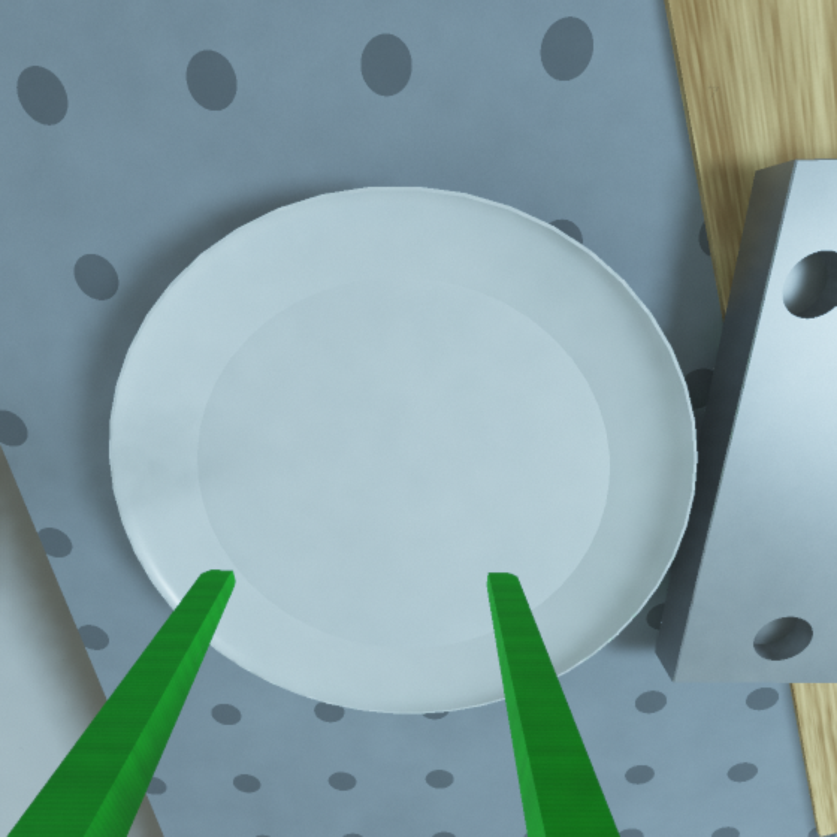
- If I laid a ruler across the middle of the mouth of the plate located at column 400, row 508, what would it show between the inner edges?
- 221 millimeters
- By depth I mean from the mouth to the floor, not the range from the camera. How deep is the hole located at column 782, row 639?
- 8 millimeters
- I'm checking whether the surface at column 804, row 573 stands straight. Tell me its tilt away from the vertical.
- 90 degrees
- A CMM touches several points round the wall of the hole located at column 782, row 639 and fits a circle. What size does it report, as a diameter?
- 24 millimeters
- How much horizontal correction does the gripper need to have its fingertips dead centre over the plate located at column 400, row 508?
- 18 millimeters
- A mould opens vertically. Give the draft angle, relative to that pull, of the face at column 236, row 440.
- 90 degrees
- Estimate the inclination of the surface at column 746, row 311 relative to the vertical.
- 0 degrees
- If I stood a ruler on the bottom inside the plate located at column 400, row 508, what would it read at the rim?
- 13 millimeters
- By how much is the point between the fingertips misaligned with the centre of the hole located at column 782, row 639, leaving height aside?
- 184 millimeters
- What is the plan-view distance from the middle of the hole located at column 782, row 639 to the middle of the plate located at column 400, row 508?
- 172 millimeters
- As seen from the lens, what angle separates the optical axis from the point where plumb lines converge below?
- 19 degrees
